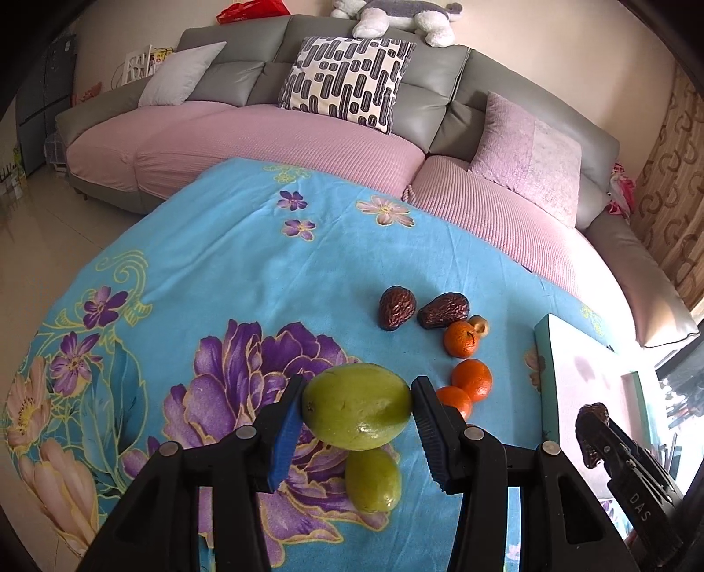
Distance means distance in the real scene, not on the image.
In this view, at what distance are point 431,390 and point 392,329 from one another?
150mm

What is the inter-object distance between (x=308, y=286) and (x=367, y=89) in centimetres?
74.8

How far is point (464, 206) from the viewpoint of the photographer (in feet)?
1.596

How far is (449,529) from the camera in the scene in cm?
14.5

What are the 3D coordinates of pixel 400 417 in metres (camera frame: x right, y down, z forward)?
(0.017, 0.042, 0.100)

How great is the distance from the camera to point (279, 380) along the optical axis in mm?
192

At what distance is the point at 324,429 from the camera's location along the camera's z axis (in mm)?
95

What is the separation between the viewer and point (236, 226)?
11.11 inches

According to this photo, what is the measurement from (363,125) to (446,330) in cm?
74.2

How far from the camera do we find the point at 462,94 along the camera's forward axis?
727 millimetres

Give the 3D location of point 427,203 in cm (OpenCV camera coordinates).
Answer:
(13.9, -21.0, 48.6)

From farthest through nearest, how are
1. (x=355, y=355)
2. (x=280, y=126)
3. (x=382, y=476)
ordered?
1. (x=280, y=126)
2. (x=355, y=355)
3. (x=382, y=476)

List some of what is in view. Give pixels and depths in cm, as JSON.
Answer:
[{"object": "smooth green oval fruit", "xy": [357, 406], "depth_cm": 9.5}, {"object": "blue floral cloth", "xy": [247, 282], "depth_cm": 24.1}]

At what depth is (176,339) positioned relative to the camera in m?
0.185

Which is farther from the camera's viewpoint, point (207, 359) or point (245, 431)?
point (207, 359)

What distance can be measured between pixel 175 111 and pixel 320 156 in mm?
735

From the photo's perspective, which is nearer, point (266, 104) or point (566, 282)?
point (566, 282)

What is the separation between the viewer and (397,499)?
0.143 m
